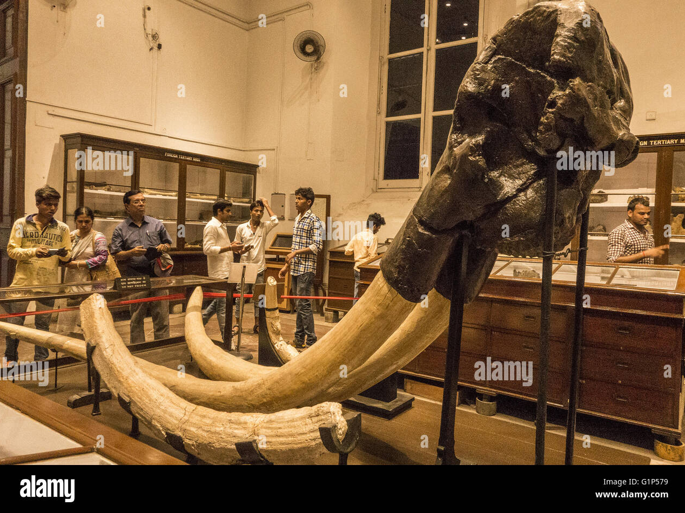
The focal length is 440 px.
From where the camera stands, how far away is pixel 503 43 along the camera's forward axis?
1012mm

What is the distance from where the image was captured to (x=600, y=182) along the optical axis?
19.3 feet

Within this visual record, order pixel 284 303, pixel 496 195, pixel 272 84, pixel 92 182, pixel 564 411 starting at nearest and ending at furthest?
pixel 496 195 → pixel 564 411 → pixel 92 182 → pixel 284 303 → pixel 272 84

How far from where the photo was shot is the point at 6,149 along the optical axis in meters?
6.71

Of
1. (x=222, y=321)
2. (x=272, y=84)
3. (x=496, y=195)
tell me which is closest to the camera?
(x=496, y=195)

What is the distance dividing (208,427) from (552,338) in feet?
8.71

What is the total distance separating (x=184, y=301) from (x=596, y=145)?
4.28 meters

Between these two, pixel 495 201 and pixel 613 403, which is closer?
pixel 495 201

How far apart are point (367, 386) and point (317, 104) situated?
27.2ft

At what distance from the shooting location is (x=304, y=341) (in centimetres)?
538

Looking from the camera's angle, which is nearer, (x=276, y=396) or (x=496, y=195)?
(x=496, y=195)

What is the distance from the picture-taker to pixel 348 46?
8.86 meters

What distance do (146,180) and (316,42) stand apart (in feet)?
14.0

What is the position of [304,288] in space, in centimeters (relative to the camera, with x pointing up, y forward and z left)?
(-41, 567, 48)

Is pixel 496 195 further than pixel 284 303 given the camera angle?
No

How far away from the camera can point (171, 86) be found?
8653 mm

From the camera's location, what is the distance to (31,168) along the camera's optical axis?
6.58 m

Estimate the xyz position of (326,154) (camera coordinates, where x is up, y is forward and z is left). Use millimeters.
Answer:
(2073, 8962, 335)

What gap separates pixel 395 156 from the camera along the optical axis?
9.13 meters

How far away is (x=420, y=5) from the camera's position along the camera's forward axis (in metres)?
8.82

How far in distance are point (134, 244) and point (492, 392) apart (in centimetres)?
384

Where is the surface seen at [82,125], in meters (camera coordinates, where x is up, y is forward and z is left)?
(2.13, 7.19, 4.22)

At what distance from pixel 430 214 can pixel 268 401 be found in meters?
0.86
